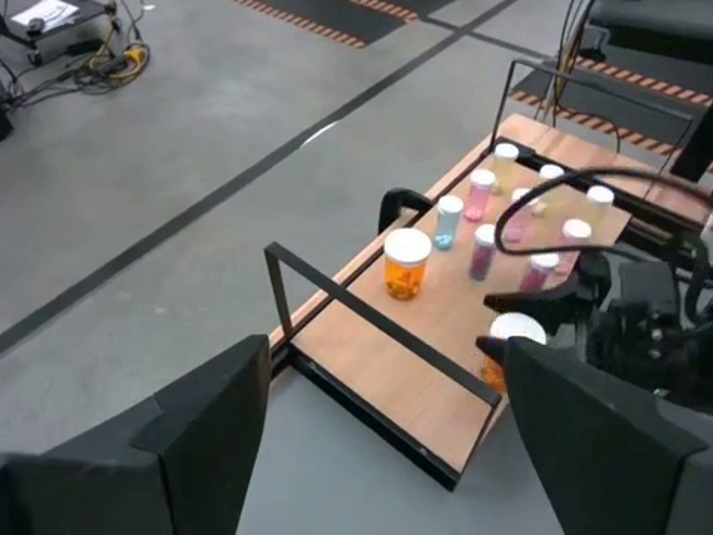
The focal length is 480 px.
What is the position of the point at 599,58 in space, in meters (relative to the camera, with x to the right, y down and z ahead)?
(0.434, -0.374, 0.867)

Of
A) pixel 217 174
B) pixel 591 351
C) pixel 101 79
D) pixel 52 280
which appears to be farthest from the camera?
pixel 101 79

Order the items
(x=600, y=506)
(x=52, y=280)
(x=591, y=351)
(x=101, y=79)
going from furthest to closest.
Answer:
(x=101, y=79)
(x=52, y=280)
(x=591, y=351)
(x=600, y=506)

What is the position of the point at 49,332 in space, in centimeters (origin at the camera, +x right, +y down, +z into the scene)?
(-98.5, 20.7, 150.8)

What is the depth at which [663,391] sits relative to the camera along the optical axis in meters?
0.360

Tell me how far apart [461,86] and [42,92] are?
2182mm

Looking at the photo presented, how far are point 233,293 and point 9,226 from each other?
980mm

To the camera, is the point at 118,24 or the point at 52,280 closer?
the point at 52,280

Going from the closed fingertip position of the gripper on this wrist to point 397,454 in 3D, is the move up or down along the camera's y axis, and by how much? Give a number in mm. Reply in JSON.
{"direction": "down", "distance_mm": 153}

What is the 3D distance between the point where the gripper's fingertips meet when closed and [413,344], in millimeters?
211

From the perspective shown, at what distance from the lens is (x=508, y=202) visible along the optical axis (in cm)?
60.7

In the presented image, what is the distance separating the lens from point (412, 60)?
2.702 m

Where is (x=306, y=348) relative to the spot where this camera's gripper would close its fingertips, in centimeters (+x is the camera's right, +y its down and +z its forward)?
(-5.6, 5.8, 35.4)

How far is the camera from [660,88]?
2424 millimetres

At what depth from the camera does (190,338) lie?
150.4 centimetres

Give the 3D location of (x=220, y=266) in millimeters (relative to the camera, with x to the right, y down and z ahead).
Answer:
(-486, -2, 1706)

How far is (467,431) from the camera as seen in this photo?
1.362ft

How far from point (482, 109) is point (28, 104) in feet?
7.457

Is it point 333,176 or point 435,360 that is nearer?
point 435,360

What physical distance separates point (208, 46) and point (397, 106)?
1239 mm

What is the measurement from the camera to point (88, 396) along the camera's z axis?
4.483 feet

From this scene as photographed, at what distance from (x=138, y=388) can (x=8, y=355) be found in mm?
452

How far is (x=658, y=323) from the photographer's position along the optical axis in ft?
1.064

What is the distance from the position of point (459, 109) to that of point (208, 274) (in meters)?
1.481

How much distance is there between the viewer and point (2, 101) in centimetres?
225.7

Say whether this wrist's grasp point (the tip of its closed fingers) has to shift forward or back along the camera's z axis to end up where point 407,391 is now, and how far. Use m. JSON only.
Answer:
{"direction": "forward", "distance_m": 0.328}
